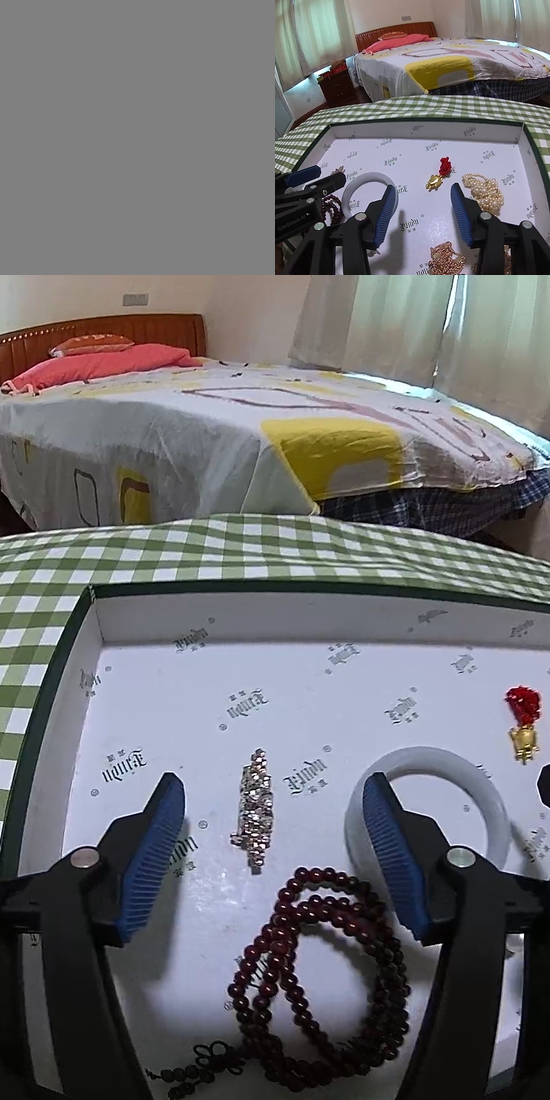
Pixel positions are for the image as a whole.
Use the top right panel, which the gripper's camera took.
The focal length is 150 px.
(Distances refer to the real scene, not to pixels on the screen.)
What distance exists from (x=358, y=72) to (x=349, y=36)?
2.424ft

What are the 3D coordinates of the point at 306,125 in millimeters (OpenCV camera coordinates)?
(-336, -46, 376)

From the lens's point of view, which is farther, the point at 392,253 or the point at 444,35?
the point at 444,35

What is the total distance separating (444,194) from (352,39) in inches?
93.63

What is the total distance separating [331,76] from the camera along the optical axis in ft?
5.39

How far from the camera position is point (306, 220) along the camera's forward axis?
7.2 centimetres

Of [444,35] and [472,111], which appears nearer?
[472,111]

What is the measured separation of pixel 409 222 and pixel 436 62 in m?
0.39

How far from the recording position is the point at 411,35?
1.74m

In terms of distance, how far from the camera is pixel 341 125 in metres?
0.25

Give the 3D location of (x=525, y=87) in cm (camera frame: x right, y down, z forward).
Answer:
(56.6, -28.0, 55.7)

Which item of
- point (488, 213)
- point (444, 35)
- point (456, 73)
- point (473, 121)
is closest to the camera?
point (488, 213)

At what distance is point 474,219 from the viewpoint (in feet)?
0.22

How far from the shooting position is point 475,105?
12.24 inches

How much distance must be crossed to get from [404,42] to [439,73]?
1.68 metres

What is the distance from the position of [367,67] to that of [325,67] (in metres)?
1.51

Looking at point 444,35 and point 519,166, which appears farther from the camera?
point 444,35

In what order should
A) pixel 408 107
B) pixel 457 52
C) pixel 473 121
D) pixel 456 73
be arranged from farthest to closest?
1. pixel 457 52
2. pixel 456 73
3. pixel 408 107
4. pixel 473 121

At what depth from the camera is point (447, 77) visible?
1.295 feet

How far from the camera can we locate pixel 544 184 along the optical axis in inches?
3.62

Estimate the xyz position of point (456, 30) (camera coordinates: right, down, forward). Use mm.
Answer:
(630, -1676, 1743)

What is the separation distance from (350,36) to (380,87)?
70.86 inches

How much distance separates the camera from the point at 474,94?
17.03 inches
